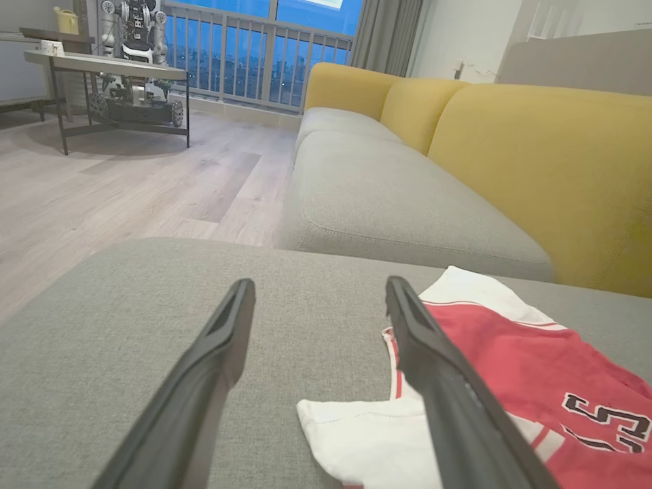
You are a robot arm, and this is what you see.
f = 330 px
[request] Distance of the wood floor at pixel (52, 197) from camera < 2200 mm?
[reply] yes
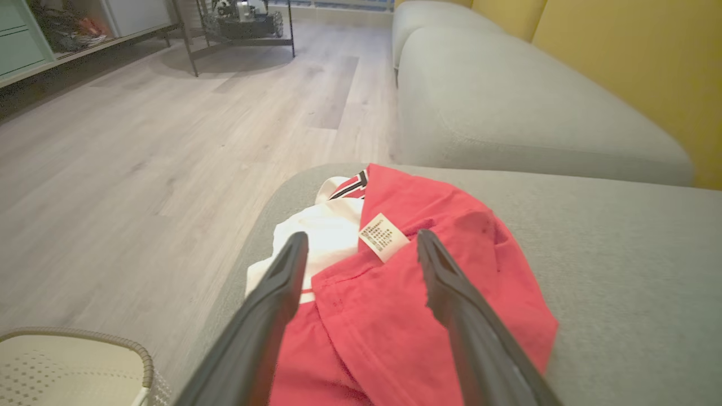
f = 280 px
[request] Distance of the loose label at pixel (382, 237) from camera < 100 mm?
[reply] no
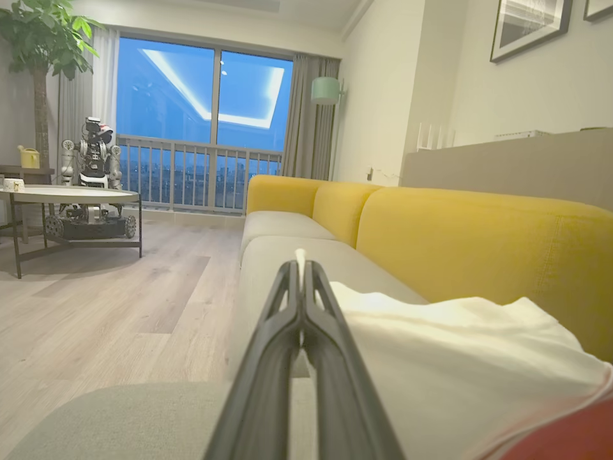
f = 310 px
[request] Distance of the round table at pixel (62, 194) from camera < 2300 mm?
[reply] yes
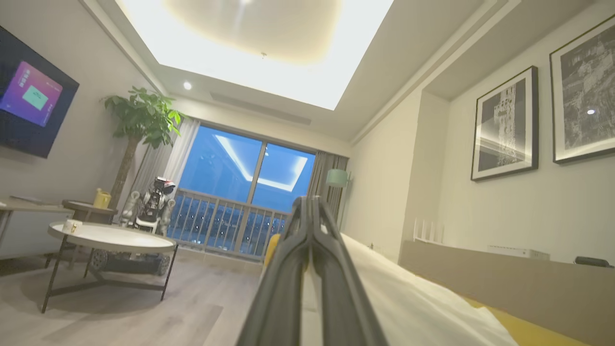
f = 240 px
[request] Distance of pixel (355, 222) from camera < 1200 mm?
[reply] no
